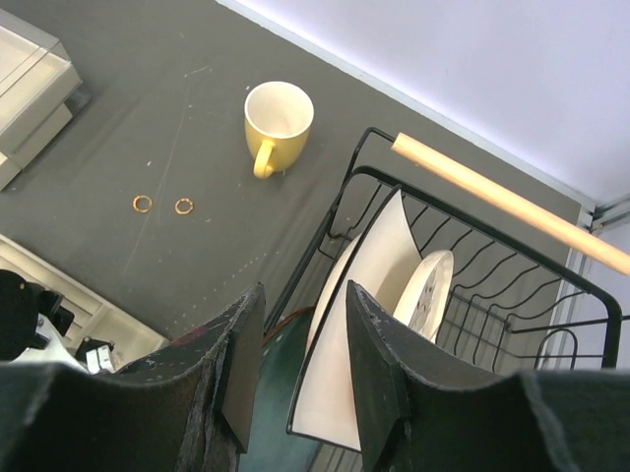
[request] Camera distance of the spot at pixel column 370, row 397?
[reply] 0.089 m.
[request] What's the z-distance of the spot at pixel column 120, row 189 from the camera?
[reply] 0.494 m.
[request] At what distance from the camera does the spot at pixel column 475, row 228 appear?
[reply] 0.393 m.
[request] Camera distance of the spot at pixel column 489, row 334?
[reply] 0.510 m.
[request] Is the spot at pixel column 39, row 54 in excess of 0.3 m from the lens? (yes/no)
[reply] Yes.
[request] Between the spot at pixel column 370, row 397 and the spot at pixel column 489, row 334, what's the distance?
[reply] 0.483 m.
